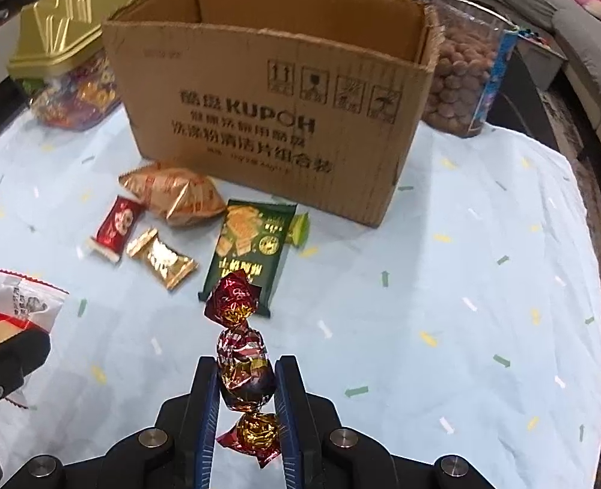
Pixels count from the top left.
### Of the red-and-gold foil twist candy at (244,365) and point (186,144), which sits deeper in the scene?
Point (186,144).

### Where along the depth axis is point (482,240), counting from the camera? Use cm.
30.9 centimeters.

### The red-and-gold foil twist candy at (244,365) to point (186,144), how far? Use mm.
239 millimeters.

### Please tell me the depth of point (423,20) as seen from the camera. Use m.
0.270 meters.

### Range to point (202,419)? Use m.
0.083 meters.

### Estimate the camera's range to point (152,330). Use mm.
243 millimeters.

